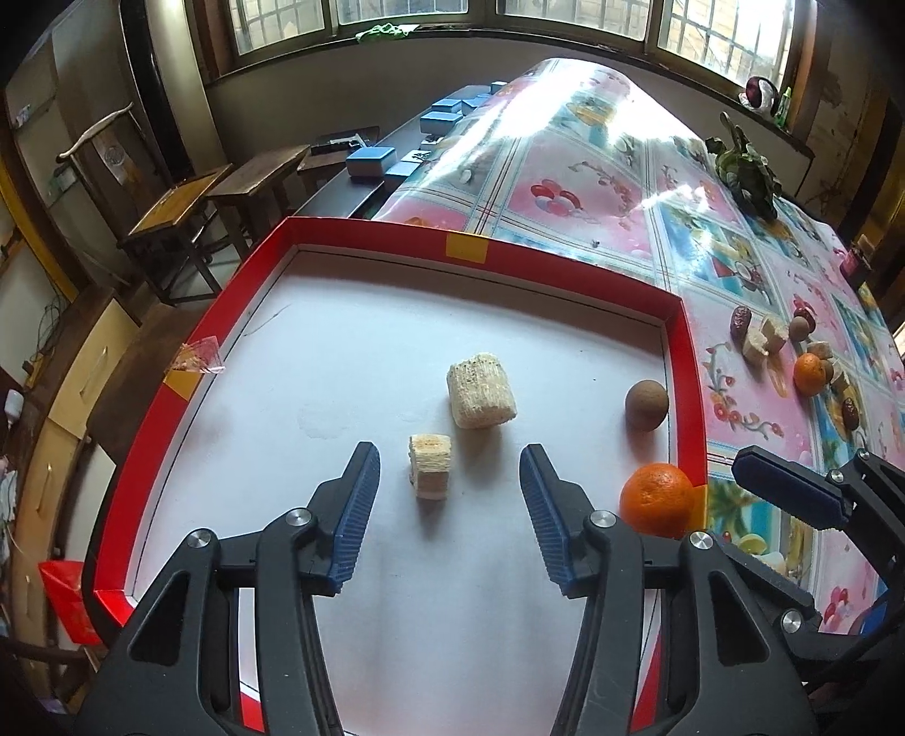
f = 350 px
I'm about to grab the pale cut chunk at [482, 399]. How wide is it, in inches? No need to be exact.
It measures about 1 inch.

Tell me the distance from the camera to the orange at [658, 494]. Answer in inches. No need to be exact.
About 5 inches.

